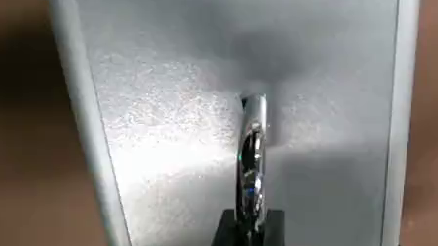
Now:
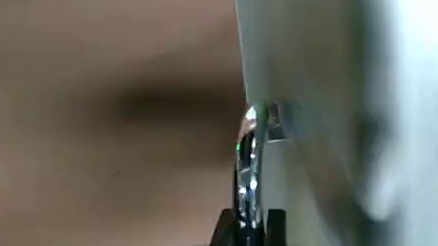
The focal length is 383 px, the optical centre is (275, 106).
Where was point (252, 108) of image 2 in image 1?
moved
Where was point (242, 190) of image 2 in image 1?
moved
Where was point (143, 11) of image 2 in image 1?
out of view
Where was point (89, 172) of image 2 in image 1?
out of view
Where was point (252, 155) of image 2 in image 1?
moved
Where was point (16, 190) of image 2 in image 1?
out of view
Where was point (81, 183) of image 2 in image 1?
out of view
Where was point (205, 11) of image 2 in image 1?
out of view
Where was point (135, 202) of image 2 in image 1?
out of view
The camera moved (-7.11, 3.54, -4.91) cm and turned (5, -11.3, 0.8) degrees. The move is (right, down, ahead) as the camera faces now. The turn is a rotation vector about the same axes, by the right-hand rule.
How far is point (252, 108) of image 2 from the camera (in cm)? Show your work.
Same point in image 1: it moved, so can't triangulate
Estimated depth ≈ 17.2 cm
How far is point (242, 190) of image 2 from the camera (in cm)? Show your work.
Same point in image 1: it moved, so can't triangulate
Estimated depth ≈ 13.9 cm
